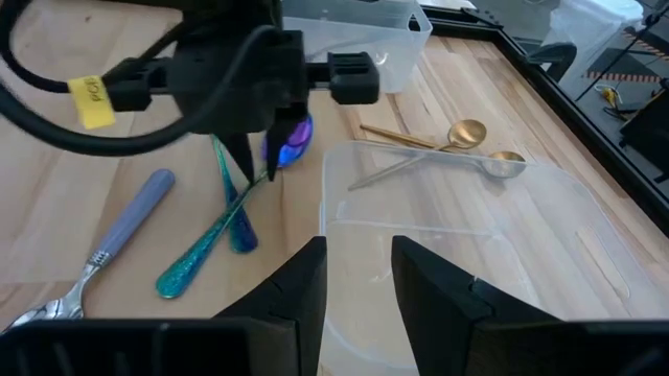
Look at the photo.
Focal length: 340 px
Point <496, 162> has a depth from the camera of 37 cm.
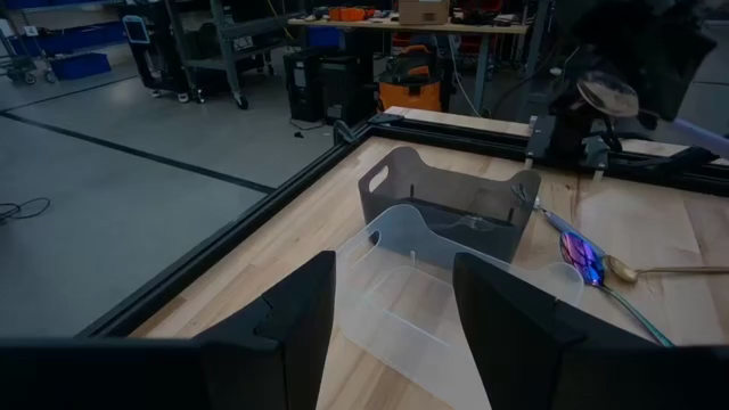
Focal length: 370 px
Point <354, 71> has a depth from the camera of 292 cm.
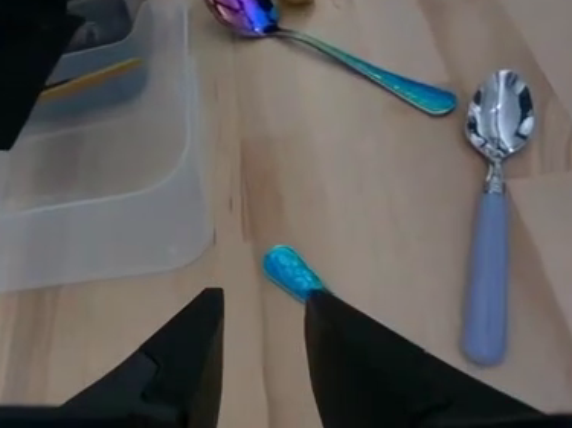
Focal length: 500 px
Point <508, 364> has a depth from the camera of 23 cm.
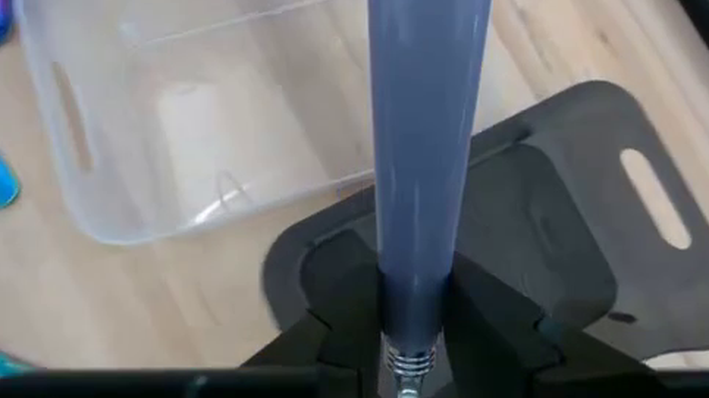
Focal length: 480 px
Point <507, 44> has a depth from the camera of 31 cm.
